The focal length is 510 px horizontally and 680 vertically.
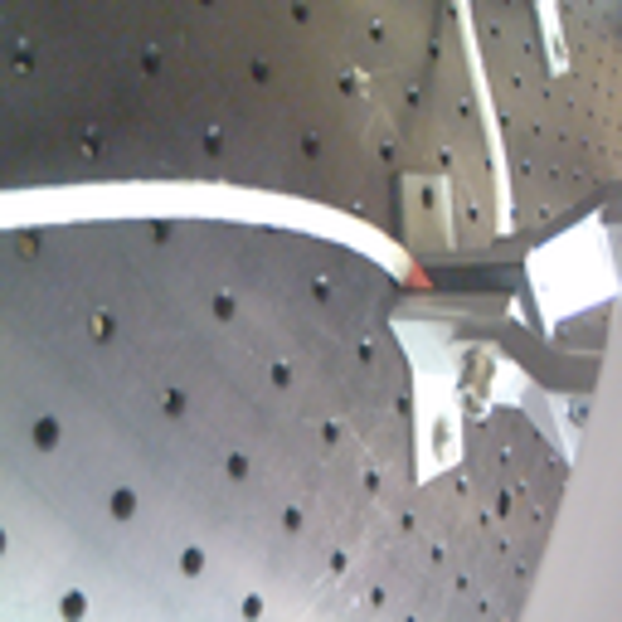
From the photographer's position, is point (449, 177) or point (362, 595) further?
point (449, 177)

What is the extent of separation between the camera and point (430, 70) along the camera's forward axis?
19.5cm

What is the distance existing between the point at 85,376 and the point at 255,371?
4.9cm

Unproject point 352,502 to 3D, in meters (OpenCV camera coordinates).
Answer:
(0.015, 0.049, 0.167)

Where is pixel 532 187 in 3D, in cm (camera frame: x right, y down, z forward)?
(11.7, -4.8, 24.4)

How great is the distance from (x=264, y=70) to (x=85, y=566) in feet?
0.384

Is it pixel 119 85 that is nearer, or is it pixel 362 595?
pixel 119 85

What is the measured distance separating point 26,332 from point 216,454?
0.185 ft

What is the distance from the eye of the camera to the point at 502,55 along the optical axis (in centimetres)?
23.2

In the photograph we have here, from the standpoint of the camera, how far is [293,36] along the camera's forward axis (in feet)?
0.508

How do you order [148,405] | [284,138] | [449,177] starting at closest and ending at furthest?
[148,405] < [284,138] < [449,177]

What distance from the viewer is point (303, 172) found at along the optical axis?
156mm

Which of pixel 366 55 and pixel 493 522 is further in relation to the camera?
pixel 493 522

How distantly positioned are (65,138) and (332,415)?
101mm

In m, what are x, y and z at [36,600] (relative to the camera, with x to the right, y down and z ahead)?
(-0.066, 0.053, 0.107)

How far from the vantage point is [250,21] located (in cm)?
14.5

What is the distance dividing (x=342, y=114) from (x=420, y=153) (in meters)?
0.040

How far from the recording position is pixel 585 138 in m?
0.293

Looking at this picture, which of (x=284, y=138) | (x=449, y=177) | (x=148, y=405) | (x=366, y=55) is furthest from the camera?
(x=449, y=177)

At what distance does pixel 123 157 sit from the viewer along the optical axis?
123 millimetres

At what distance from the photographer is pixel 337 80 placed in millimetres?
165

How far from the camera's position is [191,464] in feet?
0.436

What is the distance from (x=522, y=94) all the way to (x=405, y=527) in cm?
17.3
